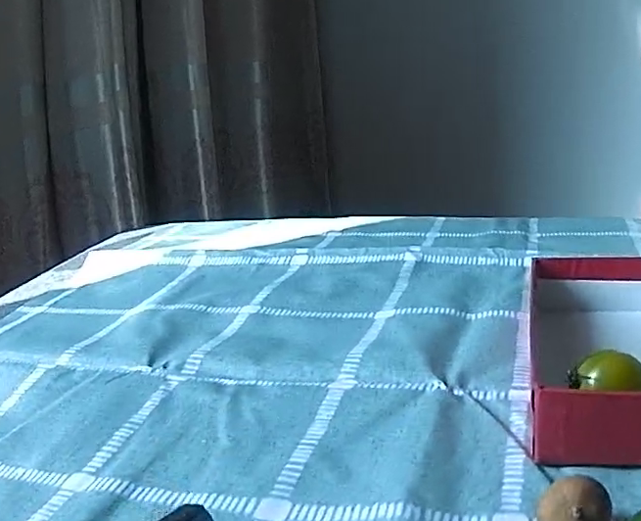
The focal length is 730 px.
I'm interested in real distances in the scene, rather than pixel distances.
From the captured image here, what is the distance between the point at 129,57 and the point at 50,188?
0.232 metres

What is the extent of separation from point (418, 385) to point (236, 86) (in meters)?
0.998

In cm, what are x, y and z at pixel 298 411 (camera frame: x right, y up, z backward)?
(-1.1, -7.0, -33.7)

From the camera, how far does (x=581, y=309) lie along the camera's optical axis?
0.424m

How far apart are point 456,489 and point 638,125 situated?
40.21 inches

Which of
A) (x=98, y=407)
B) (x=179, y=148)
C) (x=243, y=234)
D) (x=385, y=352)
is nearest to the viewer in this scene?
(x=98, y=407)

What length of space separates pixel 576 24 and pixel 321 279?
832mm

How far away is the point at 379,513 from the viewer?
25.1cm

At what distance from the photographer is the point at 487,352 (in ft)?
1.254

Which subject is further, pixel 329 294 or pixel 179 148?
pixel 179 148

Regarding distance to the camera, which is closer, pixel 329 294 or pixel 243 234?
pixel 329 294

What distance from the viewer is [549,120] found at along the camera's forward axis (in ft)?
3.915

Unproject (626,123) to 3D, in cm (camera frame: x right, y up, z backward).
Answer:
(49.8, 23.7, -112.3)

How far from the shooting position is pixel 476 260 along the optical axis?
21.18 inches

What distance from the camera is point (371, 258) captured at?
56.4 centimetres

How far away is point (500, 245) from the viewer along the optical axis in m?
0.584

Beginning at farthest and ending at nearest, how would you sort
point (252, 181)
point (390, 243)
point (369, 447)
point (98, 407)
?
1. point (252, 181)
2. point (390, 243)
3. point (98, 407)
4. point (369, 447)

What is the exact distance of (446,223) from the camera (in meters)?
0.683

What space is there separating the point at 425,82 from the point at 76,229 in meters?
0.678

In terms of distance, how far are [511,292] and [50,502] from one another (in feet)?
1.042

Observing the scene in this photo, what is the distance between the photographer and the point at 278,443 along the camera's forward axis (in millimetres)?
313

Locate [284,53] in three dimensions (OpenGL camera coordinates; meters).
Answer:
(-0.077, 0.389, -1.343)

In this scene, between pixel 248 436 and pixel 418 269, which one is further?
pixel 418 269
